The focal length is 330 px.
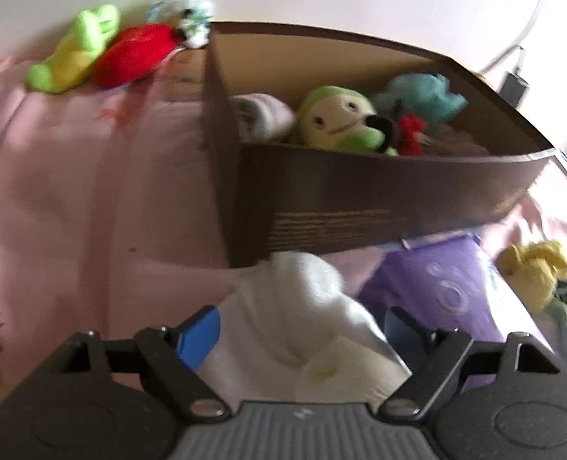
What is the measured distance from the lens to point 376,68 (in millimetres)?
351

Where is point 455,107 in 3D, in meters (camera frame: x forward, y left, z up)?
(0.290, -0.174, 0.127)

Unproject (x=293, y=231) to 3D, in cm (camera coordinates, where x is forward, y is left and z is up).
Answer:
(20.8, -0.7, -0.1)

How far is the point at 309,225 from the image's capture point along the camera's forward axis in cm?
20.5

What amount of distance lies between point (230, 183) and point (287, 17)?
1.624 feet

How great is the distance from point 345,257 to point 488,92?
278 mm

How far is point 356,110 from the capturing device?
26.8 cm

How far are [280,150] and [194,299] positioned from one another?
0.12 meters

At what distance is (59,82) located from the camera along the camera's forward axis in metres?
0.34

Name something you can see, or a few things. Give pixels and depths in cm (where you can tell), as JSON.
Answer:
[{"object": "green plush", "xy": [74, 52], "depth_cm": 32.7}, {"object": "red plush", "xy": [136, 56], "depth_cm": 36.1}, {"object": "small white toy", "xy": [189, 17], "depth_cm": 41.3}, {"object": "teal puff", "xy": [424, 96], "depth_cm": 29.5}, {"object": "brown box", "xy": [384, 203], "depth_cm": 20.2}, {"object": "rolled white towel", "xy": [309, 327]}]

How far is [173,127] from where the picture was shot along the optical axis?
0.33 metres

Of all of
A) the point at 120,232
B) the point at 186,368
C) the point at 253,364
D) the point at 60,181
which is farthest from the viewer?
the point at 60,181

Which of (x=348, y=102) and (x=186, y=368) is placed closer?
(x=186, y=368)

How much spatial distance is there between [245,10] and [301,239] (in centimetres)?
48.7

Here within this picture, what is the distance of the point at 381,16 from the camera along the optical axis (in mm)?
545

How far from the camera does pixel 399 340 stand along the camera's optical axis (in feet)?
0.37

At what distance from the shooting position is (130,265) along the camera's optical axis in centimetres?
21.8

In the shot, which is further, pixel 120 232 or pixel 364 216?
pixel 120 232
